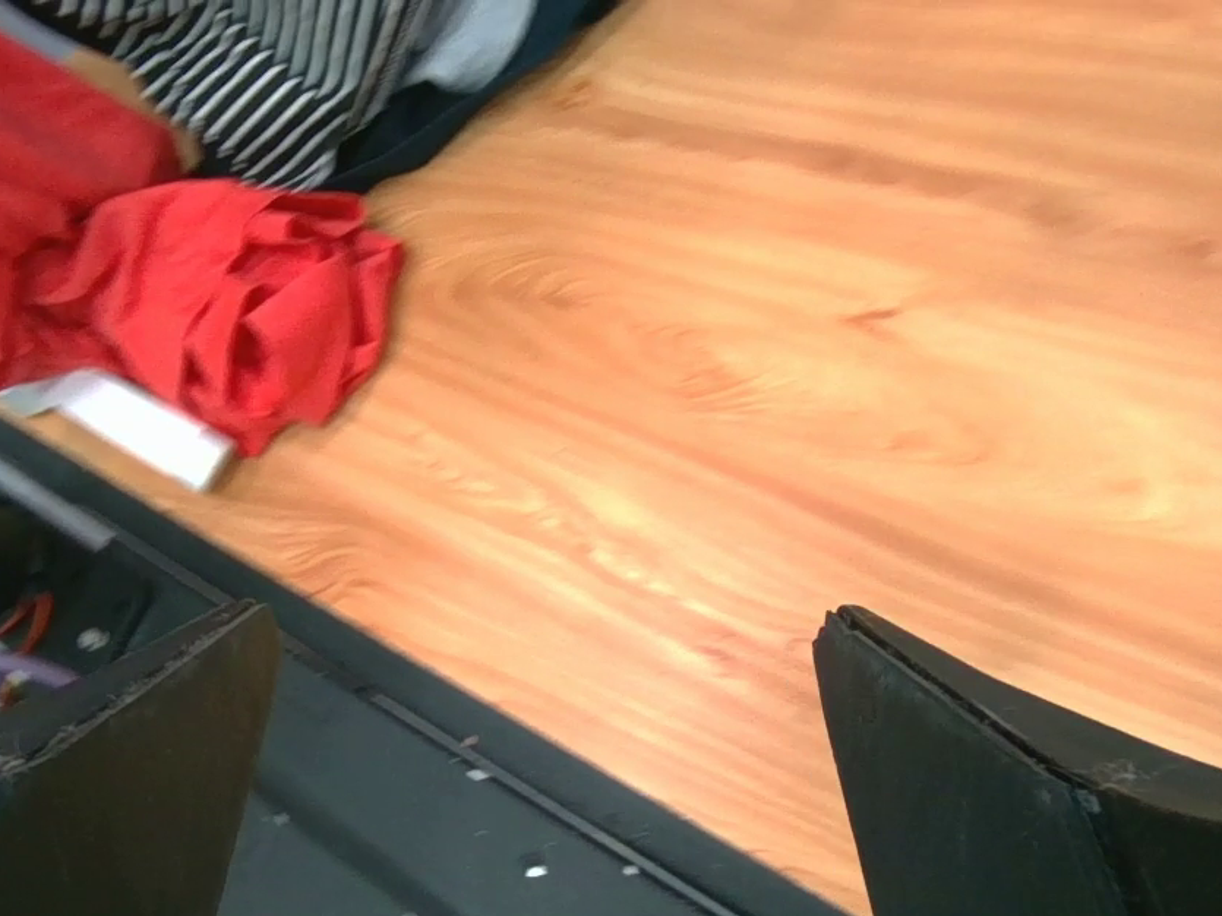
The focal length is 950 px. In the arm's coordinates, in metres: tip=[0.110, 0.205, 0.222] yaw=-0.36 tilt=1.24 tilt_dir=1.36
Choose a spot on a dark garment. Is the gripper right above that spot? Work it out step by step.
Dark garment: pixel (428, 114)
Spot straight below the gripper: (782, 751)
Gap right in the picture ≈ -0.149 m
Gap up in the picture ≈ 0.320 m
Picture right, in the arm's axes = (cos(yaw), sin(yaw)) = (cos(-0.36), sin(-0.36)) = (0.936, -0.352)
Picture up, in the arm's axes = (-sin(yaw), cos(yaw)) = (0.352, 0.936)
Move = gap right · picture right + gap up · picture up = -0.149 · (0.936, -0.352) + 0.320 · (0.352, 0.936) = (-0.027, 0.352) m
Goal = tip + move = (0.110, 0.205) + (-0.027, 0.352) = (0.083, 0.557) m
Distance to move = √((-0.027)² + 0.352²) = 0.353 m
Lined up (within 0.02 m)? 0.353 ≥ 0.02, so no
